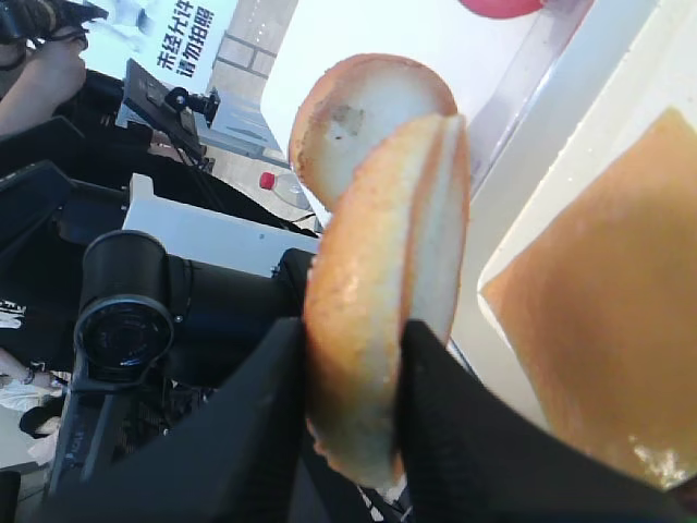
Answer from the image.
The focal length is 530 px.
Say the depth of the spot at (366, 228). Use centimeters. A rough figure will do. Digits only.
10

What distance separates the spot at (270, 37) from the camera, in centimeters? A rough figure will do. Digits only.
318

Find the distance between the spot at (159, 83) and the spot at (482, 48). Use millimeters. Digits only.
1136

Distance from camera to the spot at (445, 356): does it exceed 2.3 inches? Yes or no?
Yes

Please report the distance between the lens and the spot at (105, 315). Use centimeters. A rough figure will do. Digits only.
36

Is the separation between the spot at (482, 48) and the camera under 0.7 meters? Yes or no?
Yes

